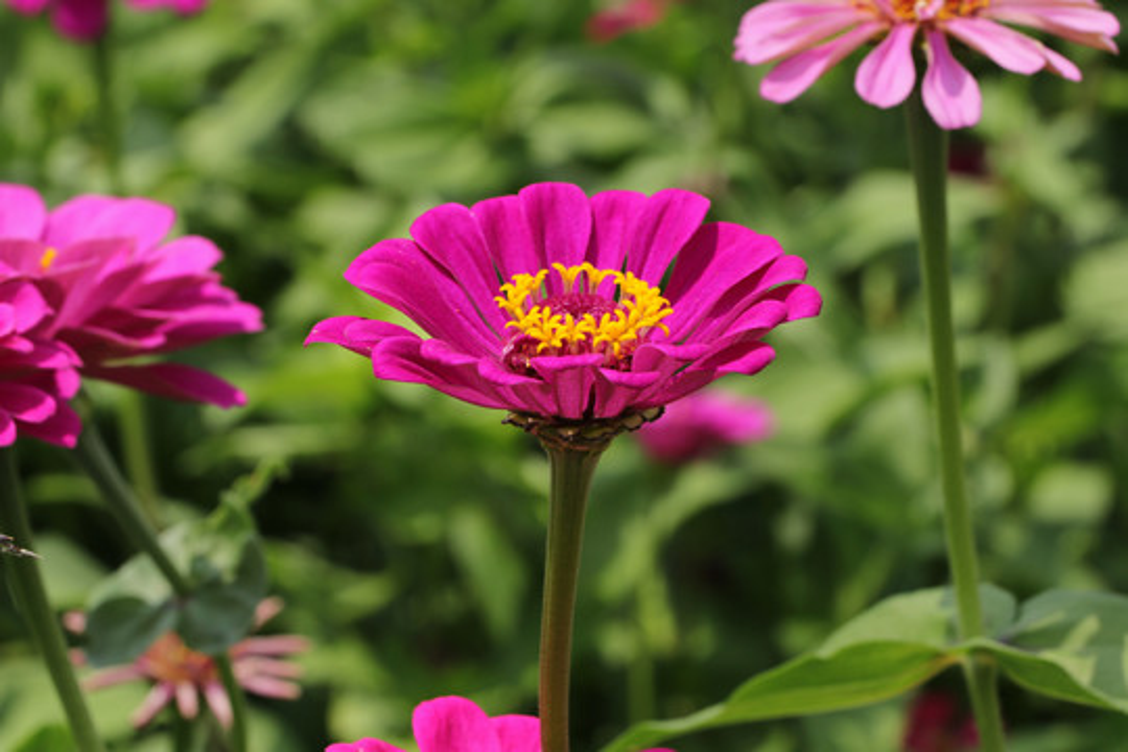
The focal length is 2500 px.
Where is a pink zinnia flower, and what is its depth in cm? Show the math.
Location: (575, 301)
Edge pixels: (316, 326), (817, 293)
Apparent span = sqrt((817 - 316)^2 + (326 - 293)^2) = 502 px
Actual span: about 6.5 cm
Depth = focal length * actual span / apparent span = 2500 * 6.5 / 502 = 32.4 cm
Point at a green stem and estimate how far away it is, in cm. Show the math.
Location: (124, 504)
Edge pixels: (82, 427), (184, 596)
Apparent span = sqrt((184 - 82)^2 + (596 - 427)^2) = 197 px
Actual span: about 2.9 cm
Depth = focal length * actual span / apparent span = 2500 * 2.9 / 197 = 36.8 cm
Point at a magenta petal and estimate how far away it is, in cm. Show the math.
Location: (172, 383)
Edge pixels: (84, 368), (245, 397)
Apparent span = sqrt((245 - 84)^2 + (397 - 368)^2) = 164 px
Actual span: about 2.4 cm
Depth = focal length * actual span / apparent span = 2500 * 2.4 / 164 = 36.6 cm
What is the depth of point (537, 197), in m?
0.331
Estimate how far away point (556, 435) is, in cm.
31.1
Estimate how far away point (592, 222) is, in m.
0.336
